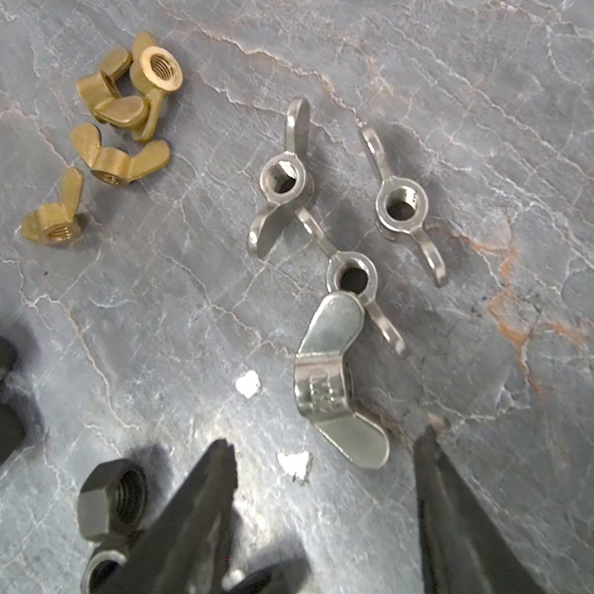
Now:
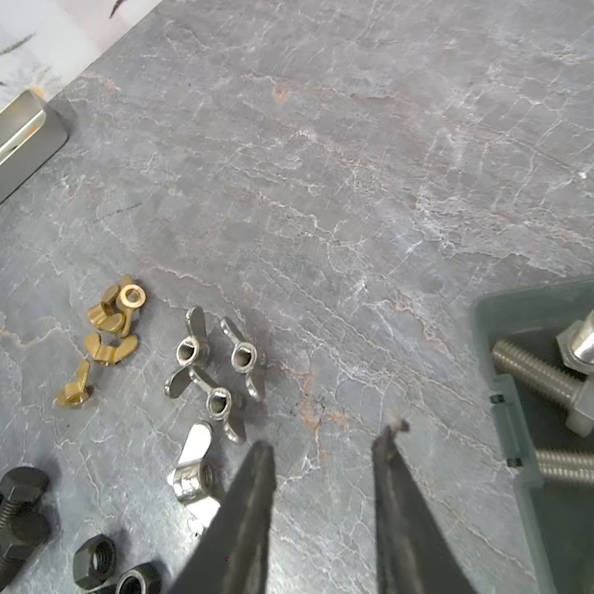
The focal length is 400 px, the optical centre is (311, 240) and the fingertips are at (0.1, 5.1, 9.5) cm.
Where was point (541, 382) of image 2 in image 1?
out of view
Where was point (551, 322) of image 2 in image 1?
out of view
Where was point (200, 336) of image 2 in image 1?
[302, 158]
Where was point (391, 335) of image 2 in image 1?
out of view
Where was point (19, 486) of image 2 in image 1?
out of view
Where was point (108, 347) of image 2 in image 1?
[118, 153]
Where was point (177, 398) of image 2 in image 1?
[253, 257]
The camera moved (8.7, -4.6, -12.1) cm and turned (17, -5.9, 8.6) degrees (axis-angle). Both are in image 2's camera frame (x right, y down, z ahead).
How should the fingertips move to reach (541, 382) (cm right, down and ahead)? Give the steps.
Match in image 1: out of view, so can't triangulate
Depth by eye: about 19.0 cm
Right of the camera: about 10.9 cm
Down from the camera: about 6.3 cm
From the fingertips = (right, down, depth) - fingertips = (10.9, 6.3, 19.0) - (0.1, 5.1, 9.5) = (10.8, 1.2, 9.5) cm
If I closed now, would that point be between the fingertips? no
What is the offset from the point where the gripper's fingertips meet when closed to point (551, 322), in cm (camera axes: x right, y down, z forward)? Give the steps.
Match in image 1: out of view, so can't triangulate
Depth by eye: about 20.9 cm
Right of the camera: about 12.5 cm
Down from the camera: about 4.0 cm
From the fingertips = (right, down, depth) - fingertips = (12.5, 4.0, 20.9) - (0.1, 5.1, 9.5) = (12.4, -1.1, 11.4) cm
If I closed now, would that point be between the fingertips? no
